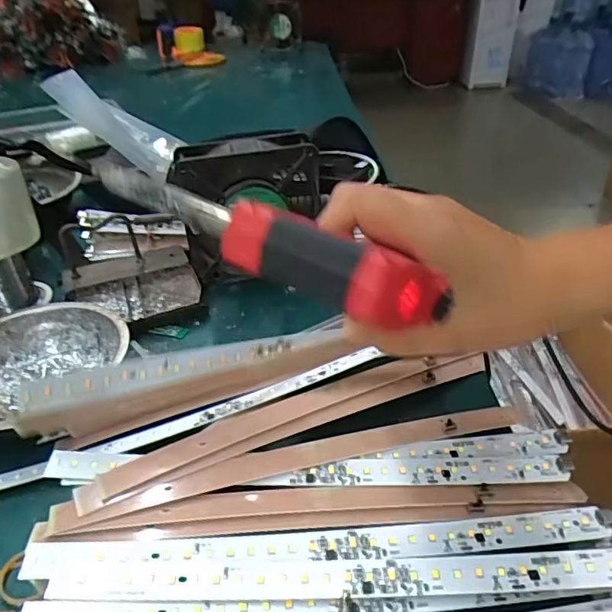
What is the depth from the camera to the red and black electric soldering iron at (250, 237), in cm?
23.5
